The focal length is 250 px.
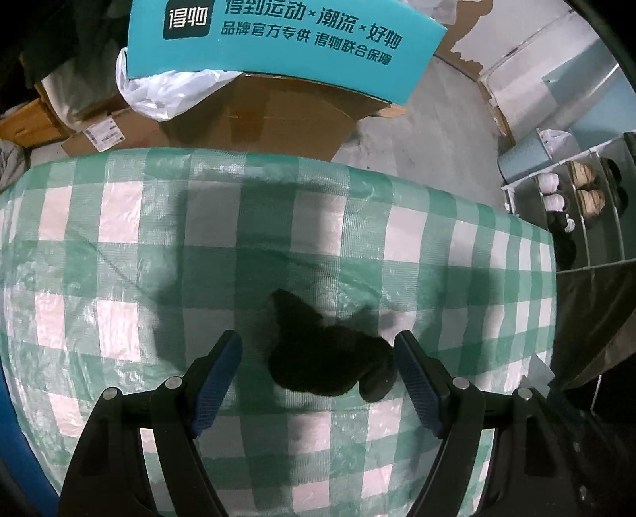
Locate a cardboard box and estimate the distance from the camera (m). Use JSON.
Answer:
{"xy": [270, 119], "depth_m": 0.304}

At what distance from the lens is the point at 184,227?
0.118 meters

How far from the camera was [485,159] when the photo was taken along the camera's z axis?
2.656 feet

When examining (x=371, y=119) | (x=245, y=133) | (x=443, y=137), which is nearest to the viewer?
(x=245, y=133)

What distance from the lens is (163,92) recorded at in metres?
0.174

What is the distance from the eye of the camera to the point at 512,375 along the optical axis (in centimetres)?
19.4

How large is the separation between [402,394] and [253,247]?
0.150 m

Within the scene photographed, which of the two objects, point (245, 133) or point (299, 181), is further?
point (245, 133)

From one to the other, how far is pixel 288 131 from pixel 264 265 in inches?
12.09

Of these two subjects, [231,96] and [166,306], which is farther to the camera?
[231,96]

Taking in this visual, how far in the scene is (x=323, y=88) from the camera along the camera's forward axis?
0.791ft

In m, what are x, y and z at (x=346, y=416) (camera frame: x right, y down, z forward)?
(0.021, 0.104, 0.147)

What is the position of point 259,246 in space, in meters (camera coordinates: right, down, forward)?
(-0.031, -0.012, 0.131)

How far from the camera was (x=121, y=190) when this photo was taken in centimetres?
10.2

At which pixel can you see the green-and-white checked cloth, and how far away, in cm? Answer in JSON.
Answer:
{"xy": [119, 222], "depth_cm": 10.4}

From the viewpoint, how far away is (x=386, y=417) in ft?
0.510

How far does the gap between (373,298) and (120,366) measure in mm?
167

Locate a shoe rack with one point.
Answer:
(576, 198)

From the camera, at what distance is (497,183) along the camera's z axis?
0.813 meters

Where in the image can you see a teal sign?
(278,35)

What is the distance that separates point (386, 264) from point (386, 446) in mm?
147
